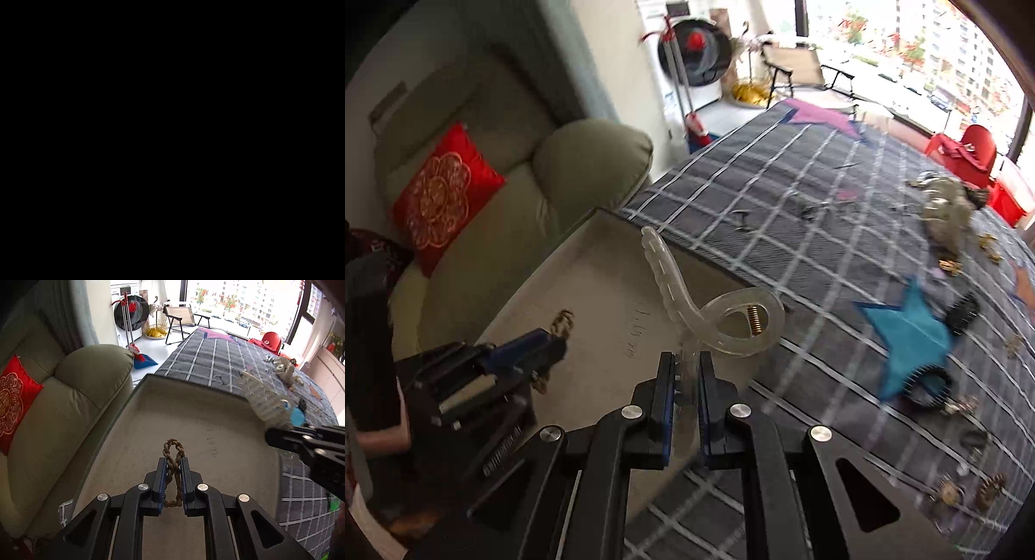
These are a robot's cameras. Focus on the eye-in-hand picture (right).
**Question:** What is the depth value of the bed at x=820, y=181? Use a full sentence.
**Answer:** The bed at x=820, y=181 appears at a camera distance of 10.3 inches.

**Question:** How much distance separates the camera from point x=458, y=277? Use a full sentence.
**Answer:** Relative to the camera, point x=458, y=277 sits at a depth of 17.6 inches.

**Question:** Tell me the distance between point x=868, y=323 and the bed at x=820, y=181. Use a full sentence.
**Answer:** Measured in 3D, the distance from point x=868, y=323 to the bed at x=820, y=181 is 7.0 inches.

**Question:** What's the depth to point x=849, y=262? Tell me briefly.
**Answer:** The z-distance from the camera to point x=849, y=262 is 8.1 inches.

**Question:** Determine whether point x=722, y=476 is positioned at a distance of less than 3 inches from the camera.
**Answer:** No.

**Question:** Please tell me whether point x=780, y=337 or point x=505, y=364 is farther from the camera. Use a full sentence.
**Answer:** Between point x=505, y=364 and point x=780, y=337, the one that lies farther from the camera is point x=780, y=337.

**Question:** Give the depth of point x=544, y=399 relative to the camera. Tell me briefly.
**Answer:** The image puts point x=544, y=399 at a depth of 7.4 inches.

